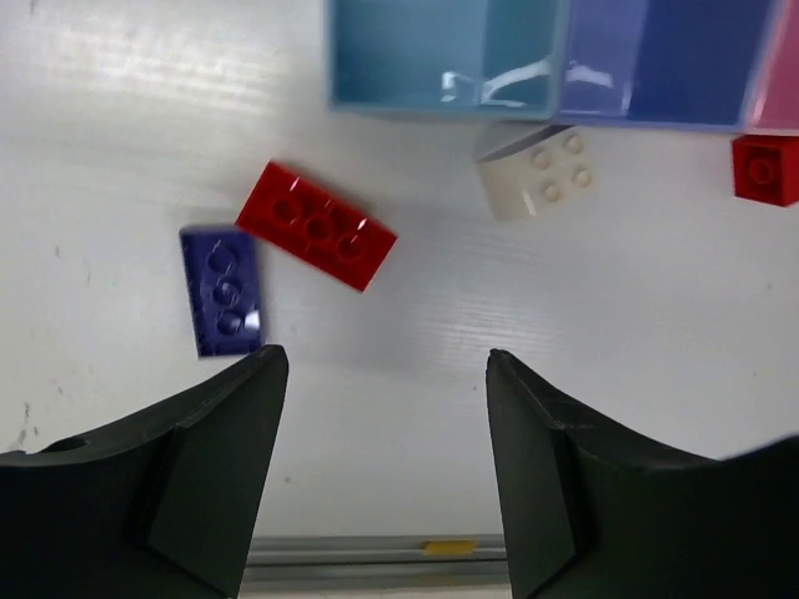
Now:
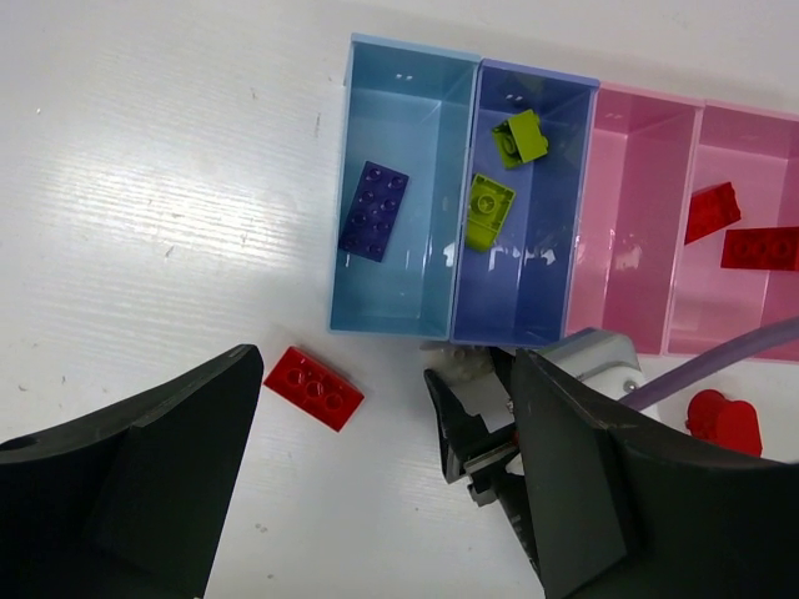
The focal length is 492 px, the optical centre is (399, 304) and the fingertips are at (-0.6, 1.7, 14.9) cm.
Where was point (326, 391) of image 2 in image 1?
[337, 231]
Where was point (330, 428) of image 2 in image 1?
[349, 287]
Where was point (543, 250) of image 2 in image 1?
out of view
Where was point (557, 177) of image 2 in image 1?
out of view
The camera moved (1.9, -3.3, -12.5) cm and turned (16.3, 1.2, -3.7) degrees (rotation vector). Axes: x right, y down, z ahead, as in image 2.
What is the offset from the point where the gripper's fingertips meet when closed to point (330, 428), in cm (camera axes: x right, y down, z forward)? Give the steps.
Match in image 1: (349, 287)
Lens distortion: small
Corrected for the turn = (349, 287) rotated by (-16.3, -1.2, 3.7) degrees = (333, 426)
Shift in x = 333 - 330 = 3 px, too small to triangulate
Estimated depth ~ 36.3 cm
Right of the camera = (x - centre x) * depth / focal length = (330 - 399) * 36.3 / 492 = -5.1 cm
Down from the camera = (y - centre y) * depth / focal length = (428 - 304) * 36.3 / 492 = 9.1 cm
Offset = (right, down, depth) - fingertips = (-5.1, 9.1, 36.3) - (-0.6, 1.7, 14.9) = (-4.5, 7.4, 21.4) cm
Between the fingers? no
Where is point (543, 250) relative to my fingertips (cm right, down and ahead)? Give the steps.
Match in image 1: out of view, so can't triangulate
Estimated depth ~ 33.7 cm
Right of the camera = (x - centre x) * depth / focal length = (543 - 399) * 33.7 / 492 = 9.9 cm
Down from the camera = (y - centre y) * depth / focal length = (250 - 304) * 33.7 / 492 = -3.7 cm
Offset = (right, down, depth) - fingertips = (9.9, -3.7, 33.7) - (-0.6, 1.7, 14.9) = (10.5, -5.4, 18.8) cm
Between the fingers? no
